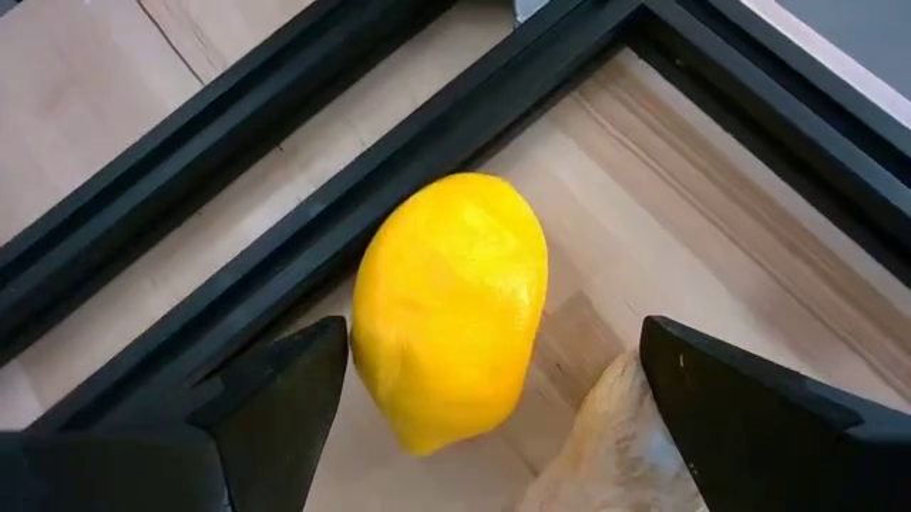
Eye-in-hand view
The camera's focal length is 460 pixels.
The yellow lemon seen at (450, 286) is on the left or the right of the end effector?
left
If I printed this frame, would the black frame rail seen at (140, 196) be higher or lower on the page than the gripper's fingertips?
higher
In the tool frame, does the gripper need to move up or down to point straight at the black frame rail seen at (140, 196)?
up
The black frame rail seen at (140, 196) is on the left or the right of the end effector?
left
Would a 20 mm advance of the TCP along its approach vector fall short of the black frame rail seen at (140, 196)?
yes
